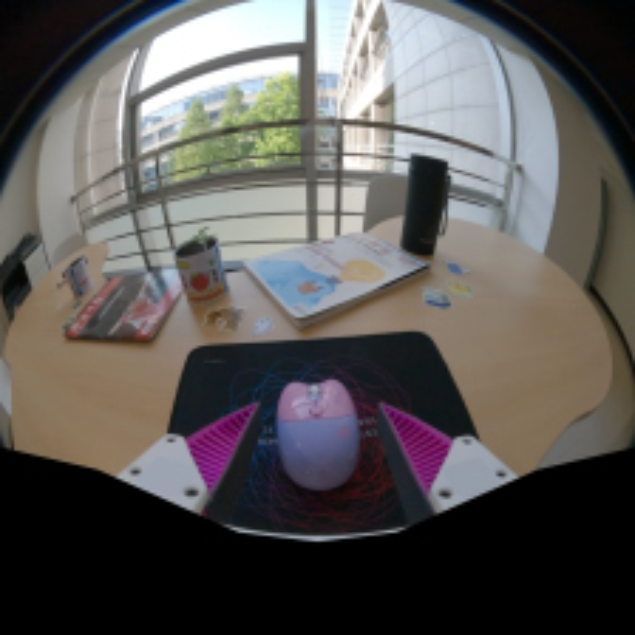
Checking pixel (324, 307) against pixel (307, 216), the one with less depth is pixel (324, 307).
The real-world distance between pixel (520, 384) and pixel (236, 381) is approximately 340 millimetres.
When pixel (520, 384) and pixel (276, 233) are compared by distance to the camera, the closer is pixel (520, 384).
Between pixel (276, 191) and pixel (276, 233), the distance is 313 millimetres.
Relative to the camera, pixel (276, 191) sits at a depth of 1499 millimetres.
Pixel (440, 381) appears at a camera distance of 238 millimetres.
